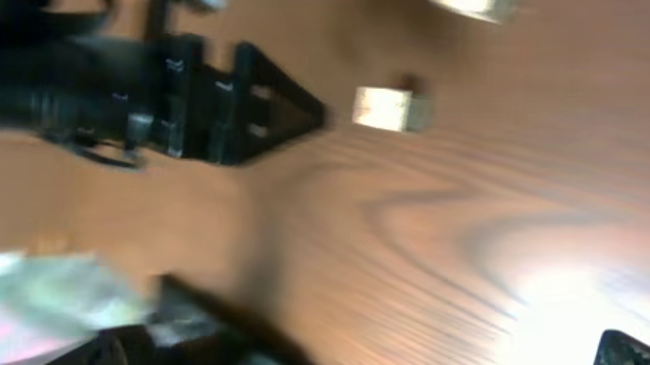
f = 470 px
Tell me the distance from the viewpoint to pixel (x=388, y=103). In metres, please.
I'd estimate 0.359 m.
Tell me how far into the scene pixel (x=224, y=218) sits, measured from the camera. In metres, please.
Depth: 0.573 m.
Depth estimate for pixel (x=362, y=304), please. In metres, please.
Close to 0.412 m.
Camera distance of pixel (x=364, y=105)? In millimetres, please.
It's about 416 mm away.
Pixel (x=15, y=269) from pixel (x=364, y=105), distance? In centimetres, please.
It comes to 88.9 cm.
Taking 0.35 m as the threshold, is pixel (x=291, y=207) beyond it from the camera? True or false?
true
